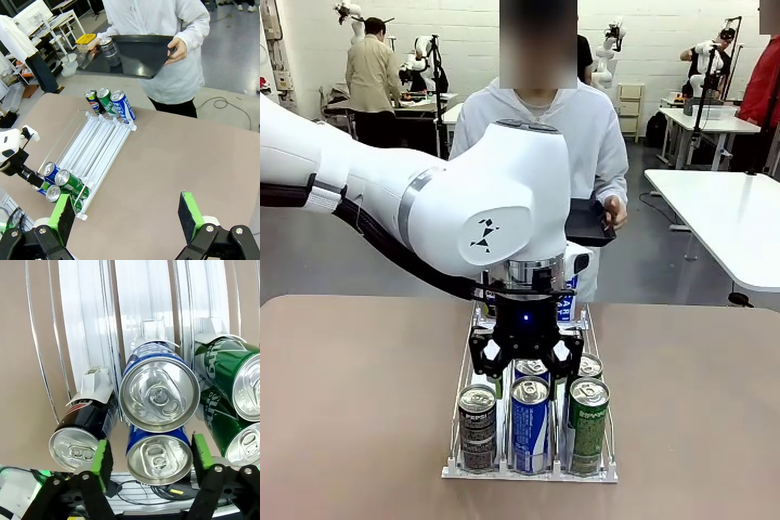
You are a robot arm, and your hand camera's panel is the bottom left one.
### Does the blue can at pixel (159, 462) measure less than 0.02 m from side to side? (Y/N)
N

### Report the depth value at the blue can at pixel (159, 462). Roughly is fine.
Estimated at 6 in.

